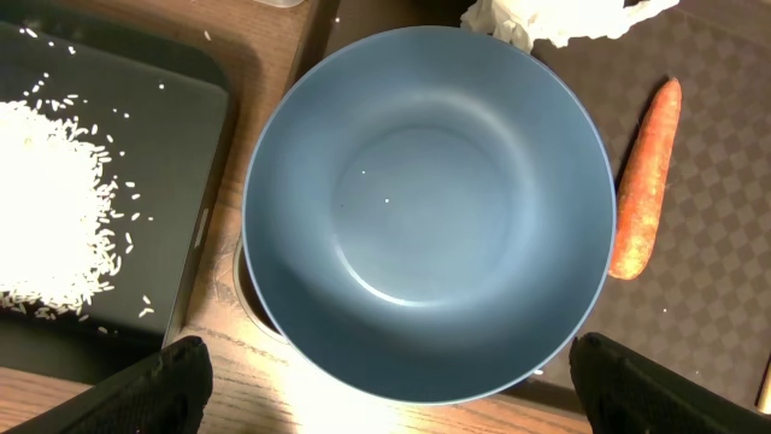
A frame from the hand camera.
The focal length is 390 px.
If every pixel's x is replaced by image width minus x, does the white tissue at (x=521, y=22) then sit to the left or right of the carrot at (x=643, y=181)?
Right.
Which way should the camera turn, right or left, for the black tray at (x=172, y=134) to leave the frame before whatever is at the centre of the current view does?
Right.
Should someone push the white tissue at (x=521, y=22) leftward, as the camera sees it, to bring it within the gripper's reach?
Yes.
Facing the same way as the lens, would the carrot at (x=643, y=181) be off to your left or right?
Right.
